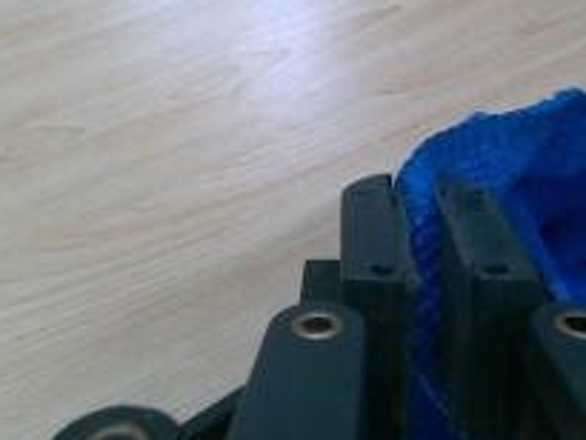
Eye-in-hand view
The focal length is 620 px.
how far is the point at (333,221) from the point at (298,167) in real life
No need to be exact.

3 cm.

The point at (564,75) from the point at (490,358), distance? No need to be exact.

24 cm.

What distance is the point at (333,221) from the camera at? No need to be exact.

22 cm.

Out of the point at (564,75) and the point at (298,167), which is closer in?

The point at (298,167).

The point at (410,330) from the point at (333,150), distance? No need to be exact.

17 cm.

